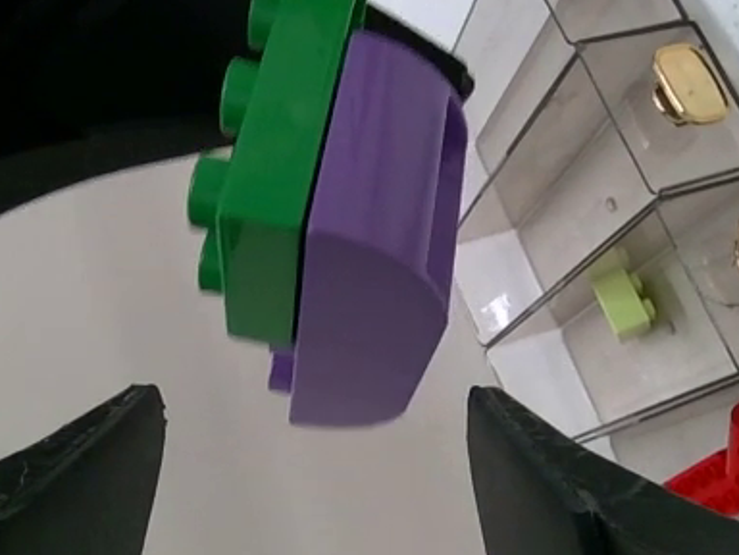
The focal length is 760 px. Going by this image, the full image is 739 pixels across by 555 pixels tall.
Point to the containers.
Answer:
[564, 178]

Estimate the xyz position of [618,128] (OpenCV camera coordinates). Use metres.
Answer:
(0.106, -0.063, 0.329)

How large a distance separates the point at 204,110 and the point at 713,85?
27.0 centimetres

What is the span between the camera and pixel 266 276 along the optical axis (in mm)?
91

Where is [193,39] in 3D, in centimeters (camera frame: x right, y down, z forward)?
(-3.2, -4.3, 13.8)

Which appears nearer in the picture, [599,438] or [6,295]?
[599,438]

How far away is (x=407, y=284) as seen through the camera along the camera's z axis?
3.48 inches

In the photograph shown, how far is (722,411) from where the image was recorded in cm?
40.7

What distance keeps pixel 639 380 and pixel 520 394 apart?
0.162 meters

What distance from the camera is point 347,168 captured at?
8.7 centimetres

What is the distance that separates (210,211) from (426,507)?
547 mm

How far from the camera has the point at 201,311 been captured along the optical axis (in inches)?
24.75

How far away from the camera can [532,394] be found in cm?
60.2

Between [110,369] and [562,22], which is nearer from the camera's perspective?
[562,22]

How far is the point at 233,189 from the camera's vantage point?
0.084 m

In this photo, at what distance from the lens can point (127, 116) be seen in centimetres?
13.1

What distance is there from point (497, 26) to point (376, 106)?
0.458 m

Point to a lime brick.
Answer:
(622, 303)
